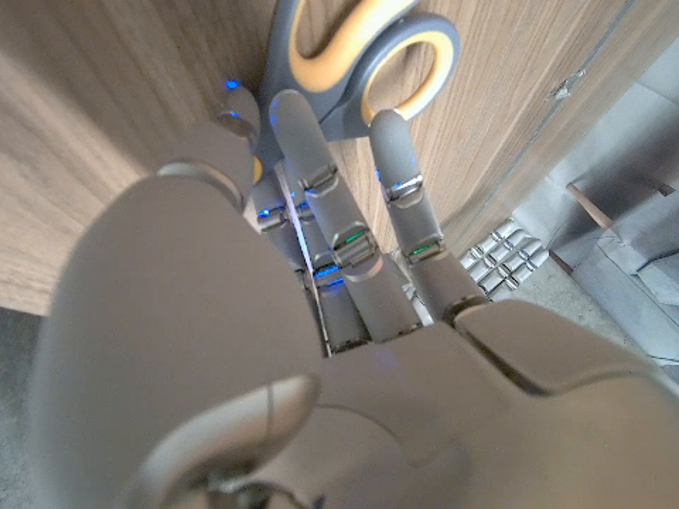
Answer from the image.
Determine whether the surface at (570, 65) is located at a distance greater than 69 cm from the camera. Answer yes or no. No.
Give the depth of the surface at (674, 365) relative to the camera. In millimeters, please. 832 mm.
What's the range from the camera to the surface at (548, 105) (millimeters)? 384 mm.
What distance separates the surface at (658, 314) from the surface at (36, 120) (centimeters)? 108.0 cm.
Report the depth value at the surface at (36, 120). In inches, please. 3.4 in.
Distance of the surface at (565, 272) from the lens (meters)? 0.952 m.
